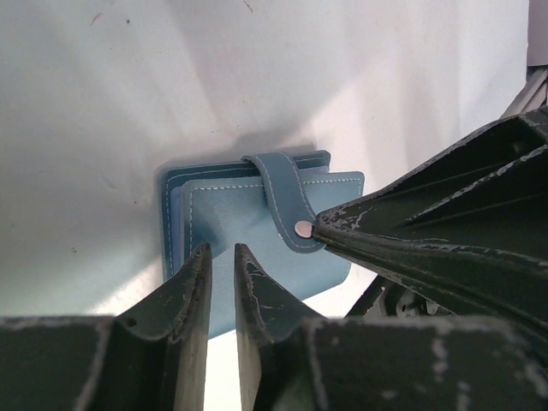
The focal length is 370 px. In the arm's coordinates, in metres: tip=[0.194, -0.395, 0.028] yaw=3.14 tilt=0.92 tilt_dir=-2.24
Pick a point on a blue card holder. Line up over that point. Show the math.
Blue card holder: at (240, 201)
Where the gripper would land: (194, 240)
Gap right in the image ≈ 0.012 m
Gap up in the image ≈ 0.018 m
Image right, in the arm's axes = (cos(yaw), sin(yaw)) = (cos(3.14), sin(3.14)) = (-1.000, 0.002)
Image up, in the arm's axes = (-sin(yaw), cos(yaw)) = (-0.002, -1.000)
Move = gap right · image right + gap up · image up = 0.012 · (-1.000, 0.002) + 0.018 · (-0.002, -1.000) = (-0.012, -0.018) m
Target = tip + move = (0.194, -0.395) + (-0.012, -0.018) = (0.182, -0.413) m
Length of the move = √((-0.012)² + (-0.018)²) = 0.022 m
Lined up already (within 0.02 m)? 0.022 ≥ 0.02, so no
